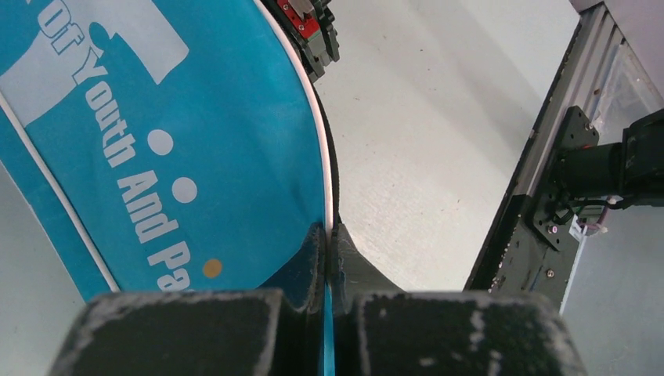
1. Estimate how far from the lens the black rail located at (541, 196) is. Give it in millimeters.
408
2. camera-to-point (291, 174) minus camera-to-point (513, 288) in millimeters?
-241
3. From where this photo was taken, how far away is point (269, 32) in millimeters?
134
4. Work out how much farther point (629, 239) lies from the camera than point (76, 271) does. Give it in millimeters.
301
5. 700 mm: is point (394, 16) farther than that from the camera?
no
